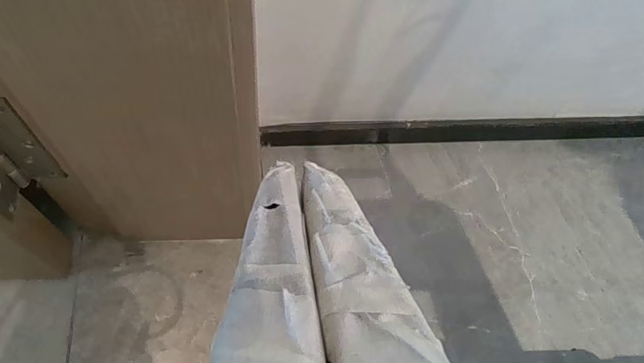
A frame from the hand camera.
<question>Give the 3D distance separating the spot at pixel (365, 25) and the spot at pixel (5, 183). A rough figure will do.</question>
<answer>419 millimetres</answer>
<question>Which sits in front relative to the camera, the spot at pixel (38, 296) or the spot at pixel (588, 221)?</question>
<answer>the spot at pixel (38, 296)</answer>
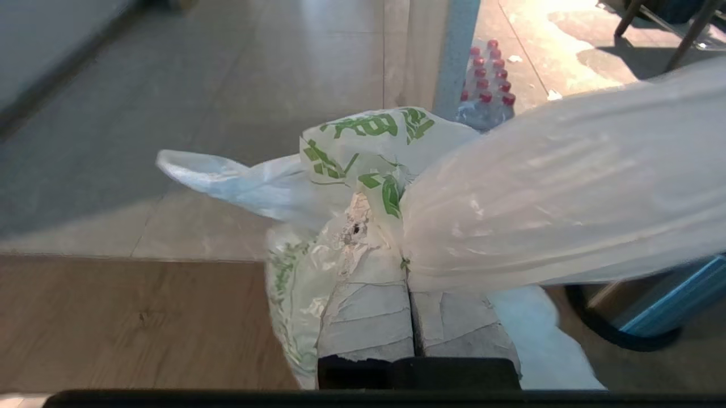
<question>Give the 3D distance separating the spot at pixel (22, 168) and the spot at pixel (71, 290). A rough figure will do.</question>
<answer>532 millimetres</answer>
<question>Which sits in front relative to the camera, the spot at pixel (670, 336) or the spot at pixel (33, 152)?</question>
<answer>the spot at pixel (670, 336)</answer>
